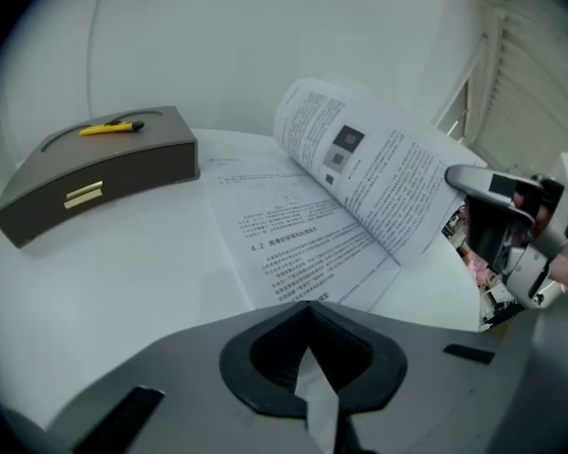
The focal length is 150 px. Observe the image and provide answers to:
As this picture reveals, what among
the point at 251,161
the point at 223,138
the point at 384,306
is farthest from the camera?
the point at 223,138

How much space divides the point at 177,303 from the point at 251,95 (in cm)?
49.9

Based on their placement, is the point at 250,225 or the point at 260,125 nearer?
the point at 250,225

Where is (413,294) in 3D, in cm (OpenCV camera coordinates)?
(15.2, 8.2, 13.5)

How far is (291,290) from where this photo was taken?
112 millimetres

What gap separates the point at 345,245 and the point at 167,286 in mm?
166

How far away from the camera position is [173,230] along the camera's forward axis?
0.390 feet

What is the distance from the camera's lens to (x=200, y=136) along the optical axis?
0.249 metres

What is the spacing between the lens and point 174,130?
13.7cm

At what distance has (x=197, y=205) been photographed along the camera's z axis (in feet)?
0.472

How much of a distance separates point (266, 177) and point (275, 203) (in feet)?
0.182

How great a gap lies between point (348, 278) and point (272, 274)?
72mm

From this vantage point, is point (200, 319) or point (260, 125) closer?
point (200, 319)

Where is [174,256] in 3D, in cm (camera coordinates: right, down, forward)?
(-8.4, 2.2, 10.6)

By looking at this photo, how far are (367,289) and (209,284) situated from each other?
0.138 m

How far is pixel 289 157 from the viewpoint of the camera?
27.7 cm

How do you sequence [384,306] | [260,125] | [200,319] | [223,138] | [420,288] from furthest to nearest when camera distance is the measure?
[260,125] → [223,138] → [420,288] → [384,306] → [200,319]

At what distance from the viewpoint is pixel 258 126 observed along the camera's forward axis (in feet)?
1.447

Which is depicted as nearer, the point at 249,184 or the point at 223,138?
the point at 249,184

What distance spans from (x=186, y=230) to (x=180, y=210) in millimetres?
27

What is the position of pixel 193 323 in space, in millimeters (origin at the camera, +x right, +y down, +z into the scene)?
(-58, 60, 81)

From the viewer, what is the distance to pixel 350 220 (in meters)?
0.197

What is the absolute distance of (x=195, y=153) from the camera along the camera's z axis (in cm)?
14.6
